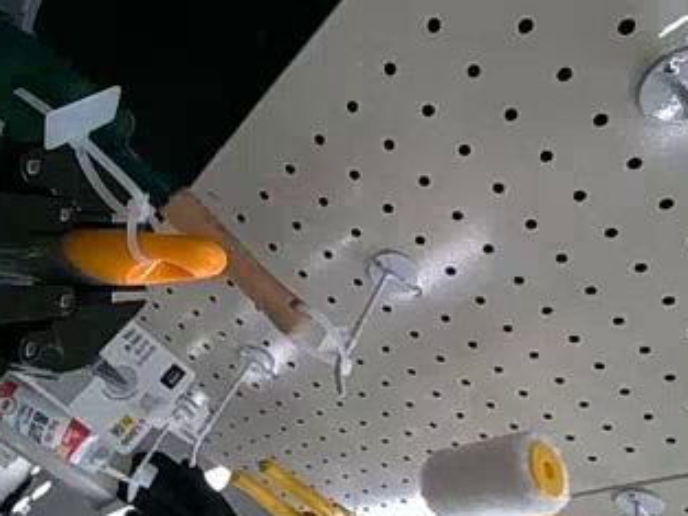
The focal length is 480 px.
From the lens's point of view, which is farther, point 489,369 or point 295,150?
point 489,369

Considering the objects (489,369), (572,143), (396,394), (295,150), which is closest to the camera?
(572,143)

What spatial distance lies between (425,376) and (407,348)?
3.2cm

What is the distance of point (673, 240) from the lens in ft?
0.83

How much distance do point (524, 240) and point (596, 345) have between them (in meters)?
0.09

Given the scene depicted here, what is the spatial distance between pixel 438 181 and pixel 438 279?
71 mm

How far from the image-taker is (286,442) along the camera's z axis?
48.7cm

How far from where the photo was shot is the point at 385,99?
9.91 inches

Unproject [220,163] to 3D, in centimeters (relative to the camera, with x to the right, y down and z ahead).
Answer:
(-8.0, -6.1, 30.6)

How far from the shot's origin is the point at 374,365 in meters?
0.38

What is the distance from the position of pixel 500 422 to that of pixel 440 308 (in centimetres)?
12.3

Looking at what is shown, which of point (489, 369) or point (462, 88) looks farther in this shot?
point (489, 369)

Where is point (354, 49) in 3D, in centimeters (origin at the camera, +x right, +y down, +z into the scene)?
(0.6, -10.7, 24.2)

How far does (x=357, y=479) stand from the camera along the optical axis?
49.2 centimetres

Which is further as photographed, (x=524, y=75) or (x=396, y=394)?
(x=396, y=394)

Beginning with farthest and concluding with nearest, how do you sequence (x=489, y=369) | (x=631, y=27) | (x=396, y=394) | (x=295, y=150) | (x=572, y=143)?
(x=396, y=394) > (x=489, y=369) > (x=295, y=150) > (x=572, y=143) > (x=631, y=27)

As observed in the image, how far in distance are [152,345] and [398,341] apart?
181mm

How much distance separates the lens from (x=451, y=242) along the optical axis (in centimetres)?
29.2

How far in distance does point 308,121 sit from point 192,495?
386 mm

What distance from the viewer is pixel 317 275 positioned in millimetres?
339

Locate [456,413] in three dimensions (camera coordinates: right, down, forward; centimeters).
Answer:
(9.0, 12.6, 38.4)

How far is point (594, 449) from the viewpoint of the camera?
363 millimetres

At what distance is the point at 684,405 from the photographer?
0.31 meters
